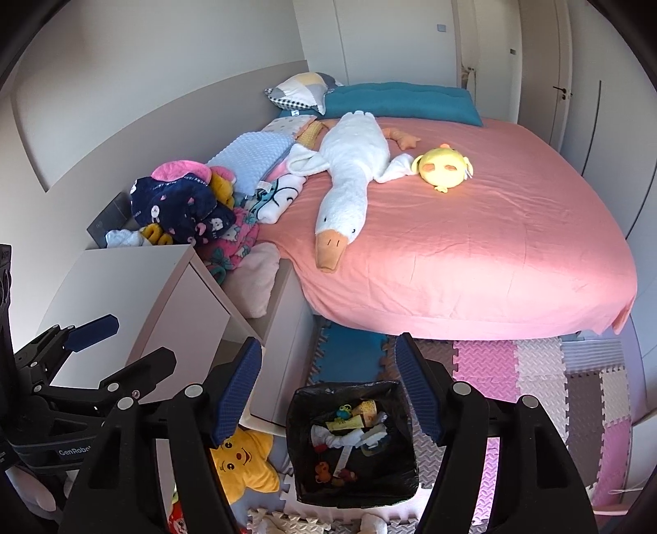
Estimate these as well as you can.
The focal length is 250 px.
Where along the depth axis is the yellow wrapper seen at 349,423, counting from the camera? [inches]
28.4 inches

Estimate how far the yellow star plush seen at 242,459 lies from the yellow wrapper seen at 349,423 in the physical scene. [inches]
15.4 inches

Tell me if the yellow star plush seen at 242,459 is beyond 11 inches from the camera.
yes

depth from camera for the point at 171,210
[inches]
19.9 inches

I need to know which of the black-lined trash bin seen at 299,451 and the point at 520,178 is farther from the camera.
the point at 520,178

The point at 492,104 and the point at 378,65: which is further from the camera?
the point at 492,104

